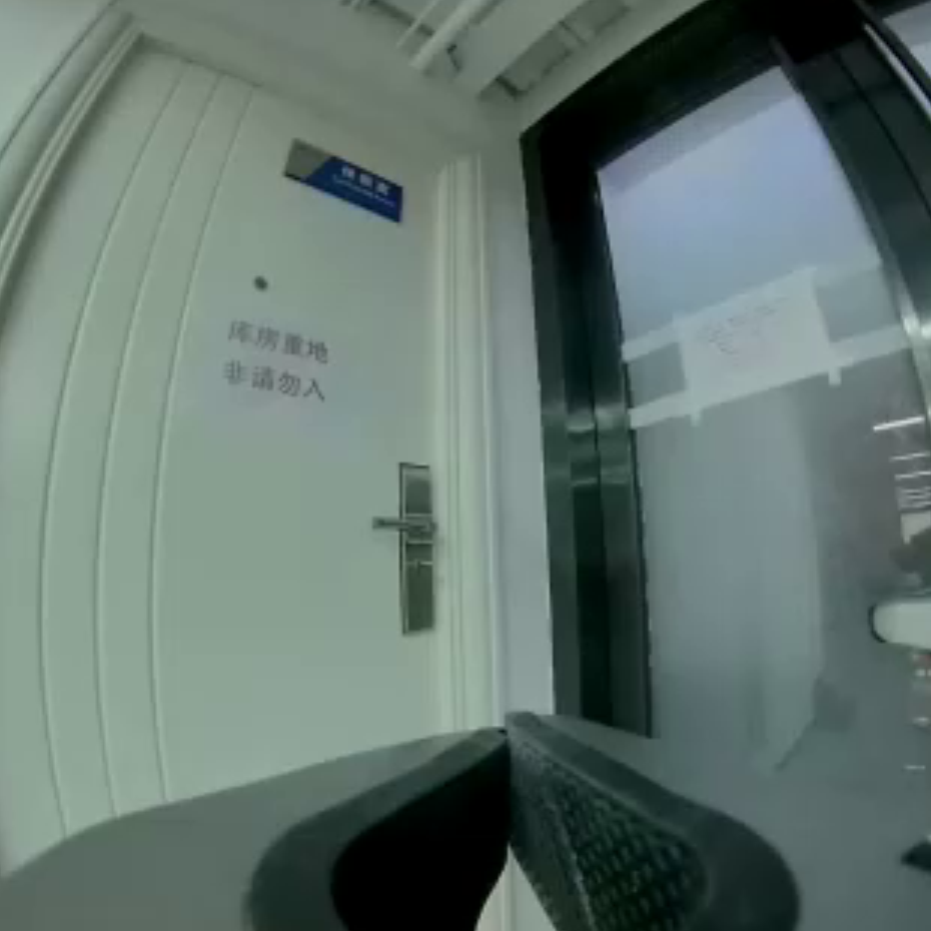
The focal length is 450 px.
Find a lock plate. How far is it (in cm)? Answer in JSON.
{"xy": [412, 545], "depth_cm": 88.1}
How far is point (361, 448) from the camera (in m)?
0.843
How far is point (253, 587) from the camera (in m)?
0.670
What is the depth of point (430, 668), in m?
0.870
